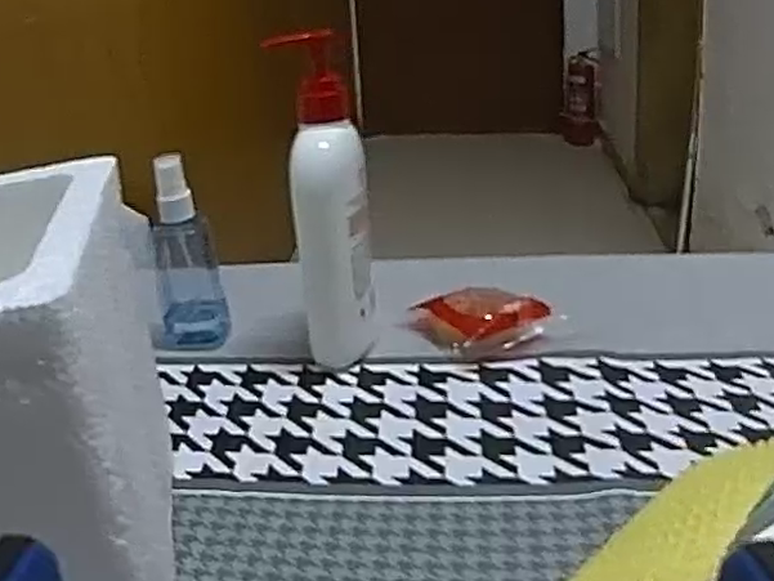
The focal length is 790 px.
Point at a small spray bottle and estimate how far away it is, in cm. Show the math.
Position in the image: (188, 273)
Endpoints: (179, 156), (198, 347)
Size in the image = √((198 − 179)² + (347 − 156)²) = 192 px
True size ≈ 13.0 cm
Depth = focal length × true size ÷ size in the image = 790 × 13.0 ÷ 192 = 53.5 cm
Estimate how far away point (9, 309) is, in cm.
20.5
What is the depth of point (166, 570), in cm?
30.7
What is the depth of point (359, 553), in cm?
34.2
